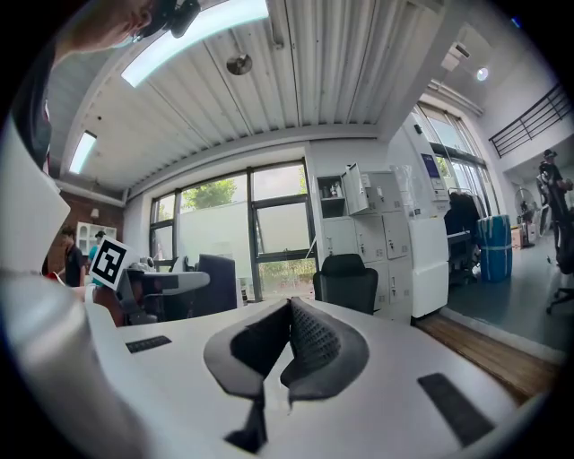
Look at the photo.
**Tell me whether point (364, 203) is closer to the camera than point (290, 213).
A) Yes
B) No**
A

**depth from camera for the chair near (347, 281)
A) 0.57 metres
B) 0.31 metres
C) 1.04 metres
D) 0.17 metres**
C

**Distance of point (386, 202) from the lens?
A) 2.20 metres
B) 0.65 metres
C) 4.04 metres
D) 1.20 metres**
D

